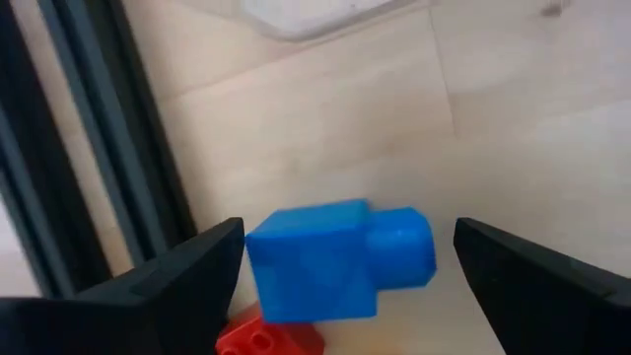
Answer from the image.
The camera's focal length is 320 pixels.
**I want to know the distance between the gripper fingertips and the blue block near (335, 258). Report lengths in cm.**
1.6

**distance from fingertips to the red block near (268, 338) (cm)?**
5.0

